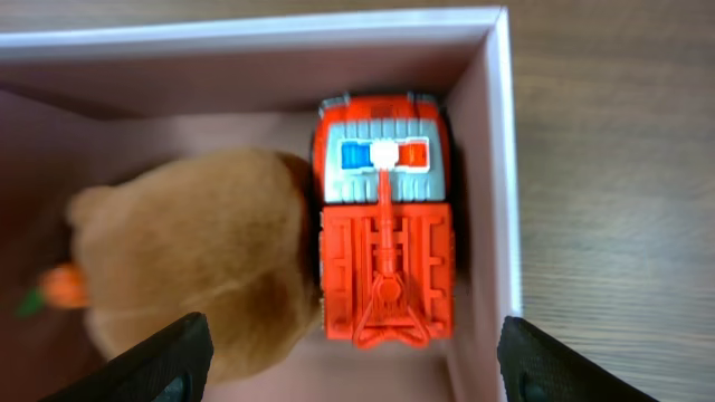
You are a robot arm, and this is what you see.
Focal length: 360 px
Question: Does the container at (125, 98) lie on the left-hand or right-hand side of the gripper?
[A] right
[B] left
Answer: [B] left

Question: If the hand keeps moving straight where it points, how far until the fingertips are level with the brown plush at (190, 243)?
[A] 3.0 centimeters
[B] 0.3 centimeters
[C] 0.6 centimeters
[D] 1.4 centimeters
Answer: [A] 3.0 centimeters

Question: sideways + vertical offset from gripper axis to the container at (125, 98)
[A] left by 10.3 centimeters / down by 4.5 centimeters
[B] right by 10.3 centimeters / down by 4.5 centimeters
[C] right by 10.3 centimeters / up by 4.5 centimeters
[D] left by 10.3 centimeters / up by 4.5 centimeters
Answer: [D] left by 10.3 centimeters / up by 4.5 centimeters

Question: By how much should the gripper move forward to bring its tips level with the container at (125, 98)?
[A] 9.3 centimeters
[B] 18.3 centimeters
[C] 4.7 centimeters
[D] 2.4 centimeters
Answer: [A] 9.3 centimeters

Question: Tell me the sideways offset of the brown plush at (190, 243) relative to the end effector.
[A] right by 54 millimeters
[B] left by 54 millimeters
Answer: [B] left by 54 millimeters

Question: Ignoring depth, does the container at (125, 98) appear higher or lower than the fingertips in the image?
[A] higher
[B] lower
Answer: [A] higher

